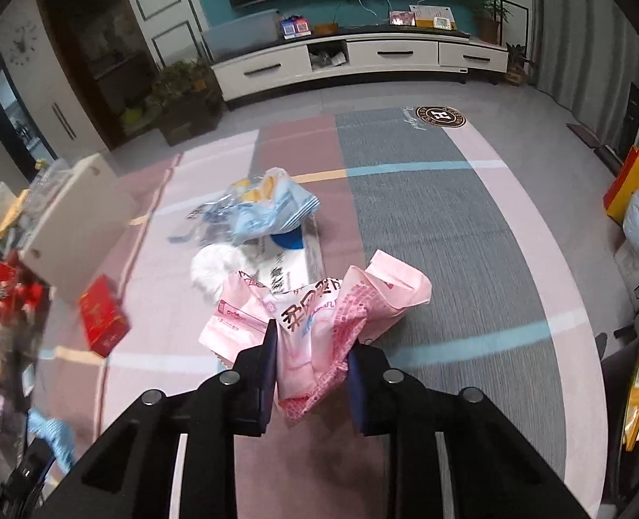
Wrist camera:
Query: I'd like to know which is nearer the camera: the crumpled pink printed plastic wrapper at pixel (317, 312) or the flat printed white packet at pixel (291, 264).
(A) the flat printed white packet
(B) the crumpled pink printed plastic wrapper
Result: (B)
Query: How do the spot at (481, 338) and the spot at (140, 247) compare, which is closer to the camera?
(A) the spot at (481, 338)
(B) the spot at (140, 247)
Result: (A)
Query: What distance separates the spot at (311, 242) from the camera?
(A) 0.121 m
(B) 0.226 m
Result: (B)
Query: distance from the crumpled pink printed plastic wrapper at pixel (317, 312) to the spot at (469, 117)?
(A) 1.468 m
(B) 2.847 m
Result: (A)
